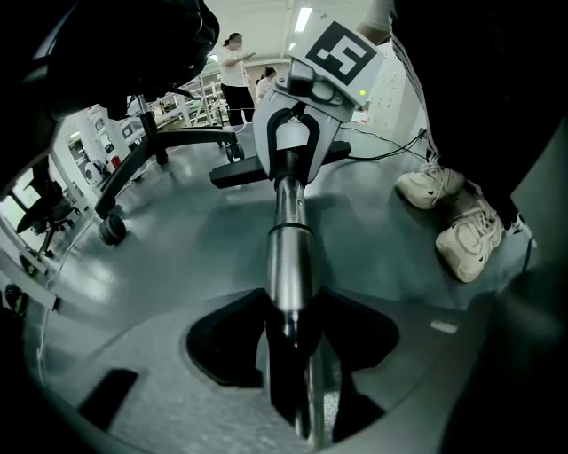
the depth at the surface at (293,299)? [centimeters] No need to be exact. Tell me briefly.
Roughly 9 cm from the viewpoint.
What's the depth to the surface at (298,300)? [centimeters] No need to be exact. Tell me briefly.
About 9 cm from the camera.
